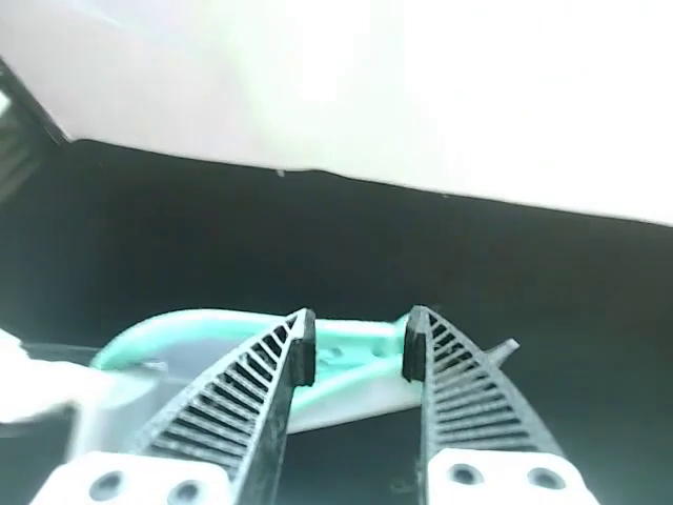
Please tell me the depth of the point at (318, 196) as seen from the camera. I'd estimate 51.1 cm.
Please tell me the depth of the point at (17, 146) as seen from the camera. I'd estimate 63.3 cm.
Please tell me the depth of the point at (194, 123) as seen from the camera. I'd estimate 53.9 cm.
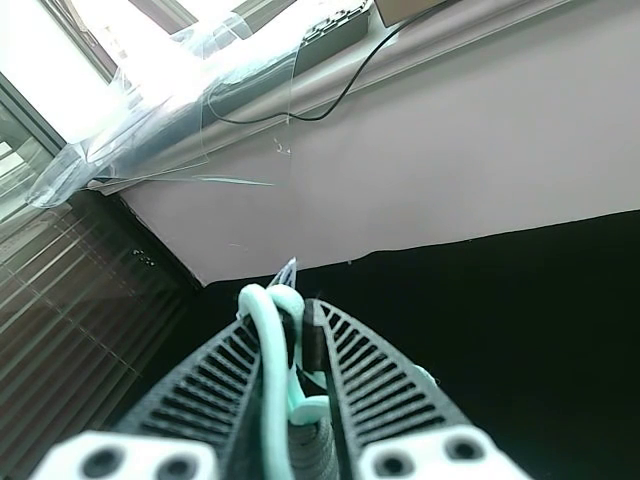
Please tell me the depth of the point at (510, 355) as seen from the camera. I'd estimate 43.5 cm.
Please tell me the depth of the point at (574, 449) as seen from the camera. I'd estimate 34.9 cm.
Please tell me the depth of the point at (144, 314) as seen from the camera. I'd estimate 80.3 cm.
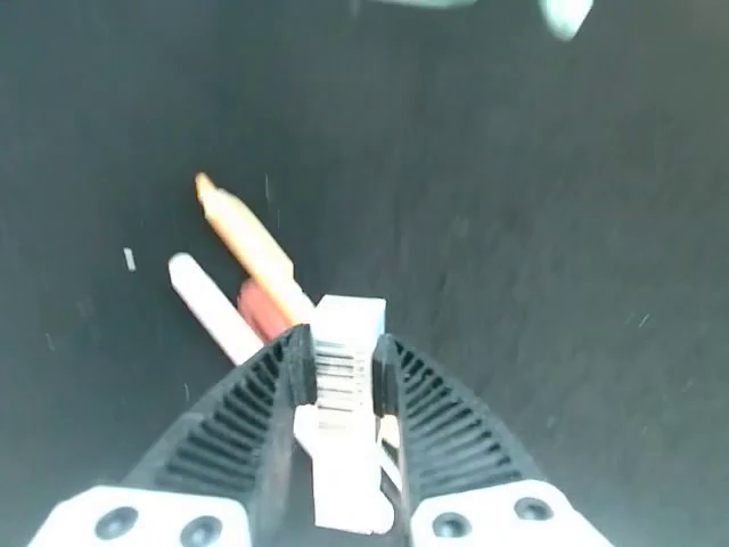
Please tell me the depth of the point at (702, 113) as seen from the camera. I'd estimate 30.3 cm.
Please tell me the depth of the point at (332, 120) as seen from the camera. I'd estimate 27.4 cm.
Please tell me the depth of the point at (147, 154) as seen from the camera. I'd estimate 25.9 cm.
